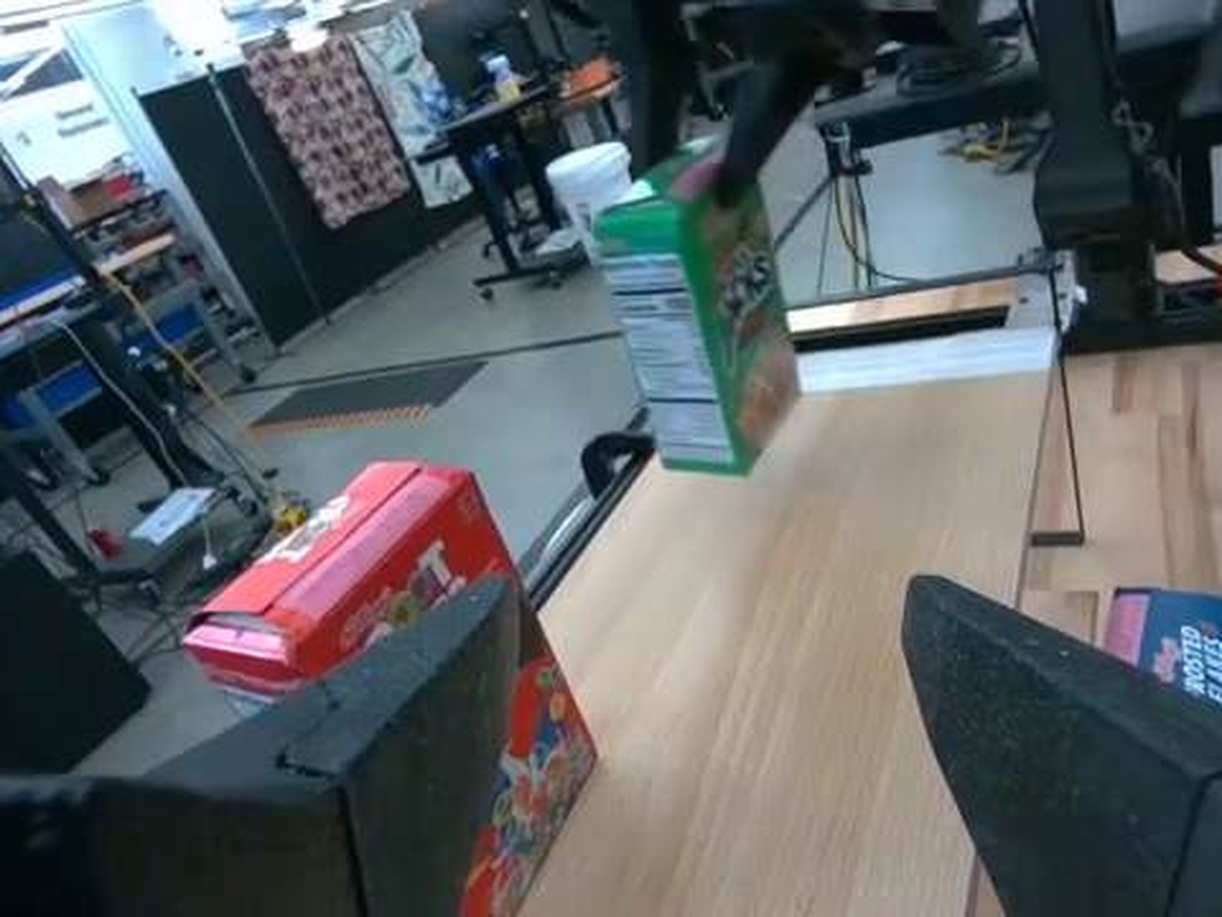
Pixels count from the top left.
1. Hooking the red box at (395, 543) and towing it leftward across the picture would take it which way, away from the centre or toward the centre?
away from the centre
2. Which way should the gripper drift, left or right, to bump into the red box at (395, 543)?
left
